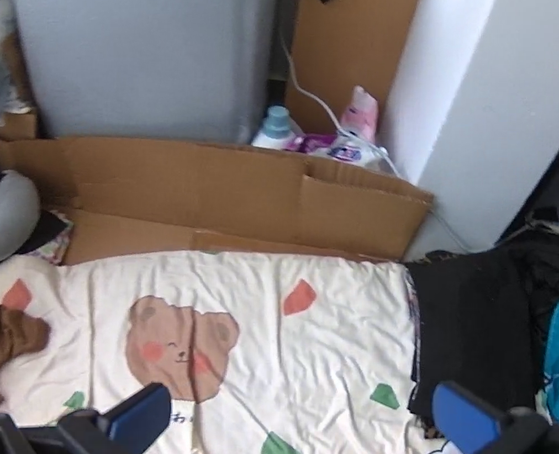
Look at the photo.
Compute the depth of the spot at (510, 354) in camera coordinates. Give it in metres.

0.638 metres

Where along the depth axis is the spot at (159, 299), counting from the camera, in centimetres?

71.3 centimetres

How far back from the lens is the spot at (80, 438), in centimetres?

7.3 centimetres

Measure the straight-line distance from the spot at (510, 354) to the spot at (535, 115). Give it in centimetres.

43.3 centimetres

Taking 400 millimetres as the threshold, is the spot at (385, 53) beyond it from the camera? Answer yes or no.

Yes

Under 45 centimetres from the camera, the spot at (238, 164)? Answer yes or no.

No

